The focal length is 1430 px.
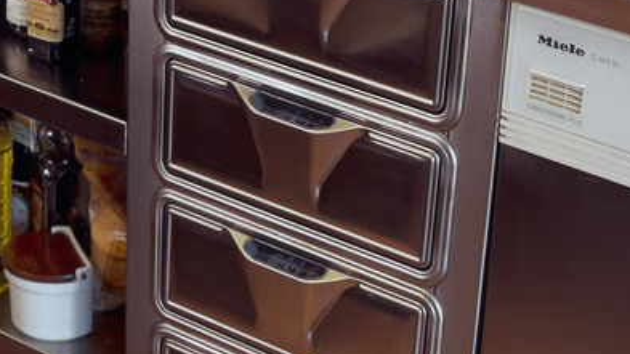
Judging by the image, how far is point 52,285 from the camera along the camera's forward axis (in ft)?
6.33

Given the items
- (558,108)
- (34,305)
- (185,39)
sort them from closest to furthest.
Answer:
(558,108), (185,39), (34,305)

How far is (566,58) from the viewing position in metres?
1.36

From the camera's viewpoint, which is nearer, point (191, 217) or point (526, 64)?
point (526, 64)

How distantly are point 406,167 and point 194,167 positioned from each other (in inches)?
12.0

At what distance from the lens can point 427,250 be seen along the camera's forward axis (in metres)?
1.52

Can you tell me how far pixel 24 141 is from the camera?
2.04m

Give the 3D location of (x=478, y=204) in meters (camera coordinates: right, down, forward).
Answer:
(0.17, 0.03, 1.47)

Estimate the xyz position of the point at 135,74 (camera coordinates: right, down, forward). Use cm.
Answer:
(-21, -12, 170)

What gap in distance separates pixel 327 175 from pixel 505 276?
0.75ft

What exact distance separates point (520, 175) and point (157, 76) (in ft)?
1.55

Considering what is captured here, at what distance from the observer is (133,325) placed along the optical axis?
6.04ft

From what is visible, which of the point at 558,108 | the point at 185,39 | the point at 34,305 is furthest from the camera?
the point at 34,305

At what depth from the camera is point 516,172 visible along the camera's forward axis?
4.70 feet

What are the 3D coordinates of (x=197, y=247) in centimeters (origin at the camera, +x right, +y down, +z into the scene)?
(-14, 8, 173)

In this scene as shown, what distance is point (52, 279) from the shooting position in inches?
75.8

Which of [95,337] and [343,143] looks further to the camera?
[95,337]

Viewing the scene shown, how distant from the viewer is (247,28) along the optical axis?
158cm

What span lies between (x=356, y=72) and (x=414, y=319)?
28 centimetres

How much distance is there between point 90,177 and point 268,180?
413 millimetres

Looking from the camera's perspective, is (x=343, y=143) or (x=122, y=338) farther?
(x=122, y=338)

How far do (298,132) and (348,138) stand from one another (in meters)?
0.06

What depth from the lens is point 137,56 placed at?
66.4 inches
